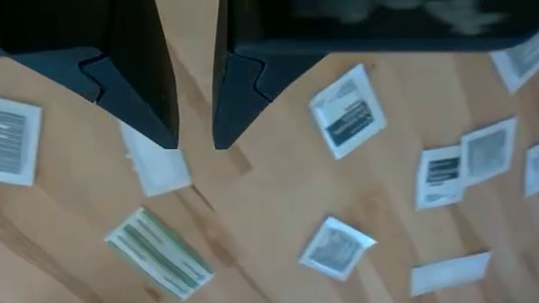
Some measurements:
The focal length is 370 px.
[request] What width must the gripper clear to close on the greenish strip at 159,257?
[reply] 3.8 centimetres
